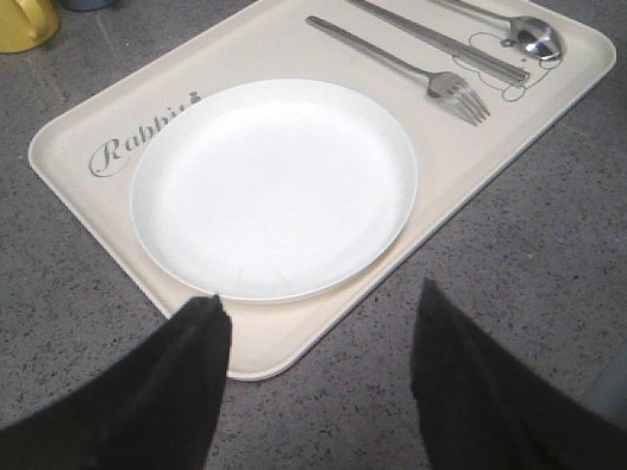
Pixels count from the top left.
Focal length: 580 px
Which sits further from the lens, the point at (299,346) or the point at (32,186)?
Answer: the point at (32,186)
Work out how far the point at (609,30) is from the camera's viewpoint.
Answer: 46.2 cm
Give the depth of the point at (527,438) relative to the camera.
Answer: 7.6 cm
